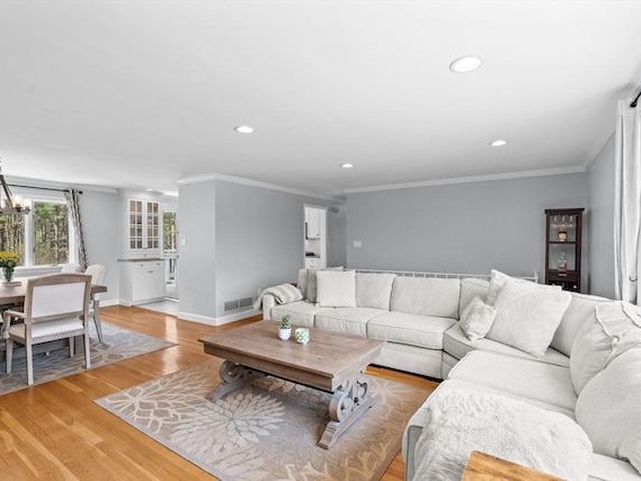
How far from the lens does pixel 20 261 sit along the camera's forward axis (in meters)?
5.64

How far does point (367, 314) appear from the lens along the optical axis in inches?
140

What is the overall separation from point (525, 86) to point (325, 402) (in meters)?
2.74

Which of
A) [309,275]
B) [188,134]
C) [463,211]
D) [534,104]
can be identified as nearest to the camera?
[534,104]

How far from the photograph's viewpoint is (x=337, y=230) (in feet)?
27.1

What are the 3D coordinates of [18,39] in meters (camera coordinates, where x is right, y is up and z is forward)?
(-1.52, 1.01, 1.70)

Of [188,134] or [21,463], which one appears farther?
[188,134]

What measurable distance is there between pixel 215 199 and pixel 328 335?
316 centimetres

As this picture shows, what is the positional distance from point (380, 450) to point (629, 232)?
2.23 meters

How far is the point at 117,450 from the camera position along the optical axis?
2067mm

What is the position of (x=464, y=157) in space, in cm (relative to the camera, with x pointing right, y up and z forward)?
(181, 104, 400)

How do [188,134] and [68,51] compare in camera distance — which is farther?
[188,134]

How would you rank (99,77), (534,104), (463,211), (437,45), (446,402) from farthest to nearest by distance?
1. (463,211)
2. (534,104)
3. (99,77)
4. (437,45)
5. (446,402)

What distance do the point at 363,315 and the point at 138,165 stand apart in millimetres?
3575

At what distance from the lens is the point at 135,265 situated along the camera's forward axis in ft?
21.8

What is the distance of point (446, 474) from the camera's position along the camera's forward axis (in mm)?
942

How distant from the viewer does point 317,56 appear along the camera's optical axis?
1.82m

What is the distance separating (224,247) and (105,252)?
3.09 metres

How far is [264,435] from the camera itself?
2.19m

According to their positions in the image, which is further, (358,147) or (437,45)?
(358,147)

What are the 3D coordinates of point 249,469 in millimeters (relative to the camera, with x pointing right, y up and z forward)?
(-402, -1308, 1874)

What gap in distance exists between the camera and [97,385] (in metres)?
3.00

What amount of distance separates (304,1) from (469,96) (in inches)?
57.3
